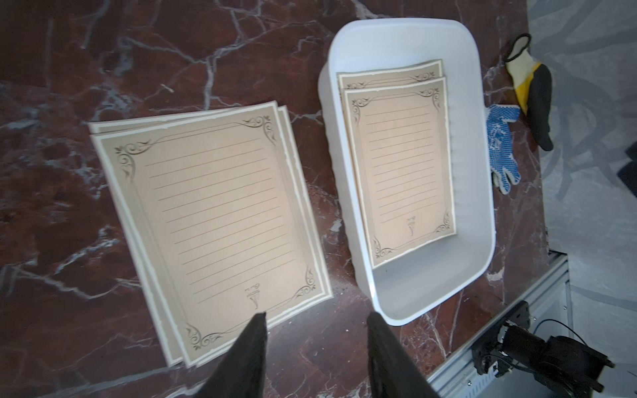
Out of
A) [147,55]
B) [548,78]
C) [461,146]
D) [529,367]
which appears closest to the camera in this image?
[147,55]

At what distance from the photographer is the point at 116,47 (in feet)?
0.719

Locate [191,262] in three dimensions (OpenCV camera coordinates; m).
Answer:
(-0.144, 0.070, 0.256)

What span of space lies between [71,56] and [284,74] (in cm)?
20.4

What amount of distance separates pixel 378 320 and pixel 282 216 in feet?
0.723

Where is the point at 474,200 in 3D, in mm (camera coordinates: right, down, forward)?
(263, 5, 371)

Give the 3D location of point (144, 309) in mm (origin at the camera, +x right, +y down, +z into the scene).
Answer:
(-187, 114, 242)

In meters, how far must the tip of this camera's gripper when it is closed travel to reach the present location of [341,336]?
0.295

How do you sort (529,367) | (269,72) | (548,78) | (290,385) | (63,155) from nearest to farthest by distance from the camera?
(63,155)
(269,72)
(290,385)
(529,367)
(548,78)

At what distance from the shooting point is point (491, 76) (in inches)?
17.78

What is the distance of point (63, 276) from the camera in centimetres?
21.4

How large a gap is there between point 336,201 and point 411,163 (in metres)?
0.150

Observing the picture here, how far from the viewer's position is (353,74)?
317 mm

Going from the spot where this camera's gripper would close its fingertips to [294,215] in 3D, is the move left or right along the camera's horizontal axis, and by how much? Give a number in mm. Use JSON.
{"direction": "left", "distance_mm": 30}

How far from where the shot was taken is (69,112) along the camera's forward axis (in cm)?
20.9

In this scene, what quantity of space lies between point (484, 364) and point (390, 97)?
1.829 feet

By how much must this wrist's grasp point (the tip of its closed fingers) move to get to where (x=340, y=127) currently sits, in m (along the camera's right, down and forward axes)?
(0.026, -0.123, 0.151)

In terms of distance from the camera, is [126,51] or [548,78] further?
[548,78]

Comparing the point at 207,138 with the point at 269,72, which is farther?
the point at 269,72

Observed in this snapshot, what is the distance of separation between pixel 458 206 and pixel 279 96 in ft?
1.133

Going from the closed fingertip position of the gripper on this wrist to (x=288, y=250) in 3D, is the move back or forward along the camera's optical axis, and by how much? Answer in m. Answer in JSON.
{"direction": "forward", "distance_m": 0.206}

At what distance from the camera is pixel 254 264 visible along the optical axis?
0.285 m

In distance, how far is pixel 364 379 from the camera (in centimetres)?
37.0

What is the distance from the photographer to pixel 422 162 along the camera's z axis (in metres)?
0.382

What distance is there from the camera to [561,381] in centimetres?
38.8

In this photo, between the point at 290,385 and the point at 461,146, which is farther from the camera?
the point at 461,146

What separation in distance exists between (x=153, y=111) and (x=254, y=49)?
0.432 feet
